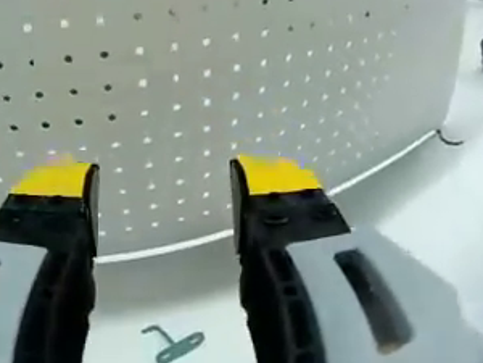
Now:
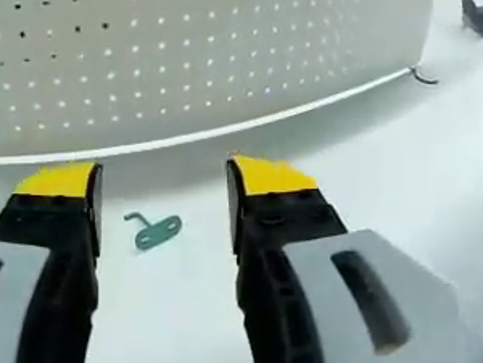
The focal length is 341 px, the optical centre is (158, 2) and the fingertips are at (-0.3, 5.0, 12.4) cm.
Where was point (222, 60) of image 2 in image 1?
[241, 147]
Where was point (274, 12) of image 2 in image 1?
[293, 87]
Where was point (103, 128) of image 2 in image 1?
[114, 224]
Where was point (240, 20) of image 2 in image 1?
[260, 99]
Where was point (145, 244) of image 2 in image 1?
[166, 359]
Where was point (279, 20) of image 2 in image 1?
[296, 95]
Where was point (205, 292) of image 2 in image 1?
out of view
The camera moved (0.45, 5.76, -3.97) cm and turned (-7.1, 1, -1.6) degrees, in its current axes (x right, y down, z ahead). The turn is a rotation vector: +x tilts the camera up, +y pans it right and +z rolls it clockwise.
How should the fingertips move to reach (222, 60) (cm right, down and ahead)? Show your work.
Match in image 1: (241, 147)
Lens distortion: too large to triangulate
Depth by eye ~ 35.0 cm
Right of the camera ~ 6.8 cm
Down from the camera ~ 6.1 cm
From the fingertips = (right, down, depth) - fingertips = (6.8, 6.1, 35.0) - (-0.3, 5.0, 12.4) = (7.1, 1.1, 22.6) cm
Is that point where the fingertips would close? no
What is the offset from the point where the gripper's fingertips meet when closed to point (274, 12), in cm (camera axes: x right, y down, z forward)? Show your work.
Match in image 1: (293, 87)
Lens distortion: too large to triangulate
Depth by eye ~ 34.9 cm
Right of the camera ~ 12.4 cm
Down from the camera ~ 1.0 cm
From the fingertips = (right, down, depth) - fingertips = (12.4, 1.0, 34.9) - (-0.3, 5.0, 12.4) = (12.7, -4.0, 22.5) cm
Is that point where the fingertips would close? no
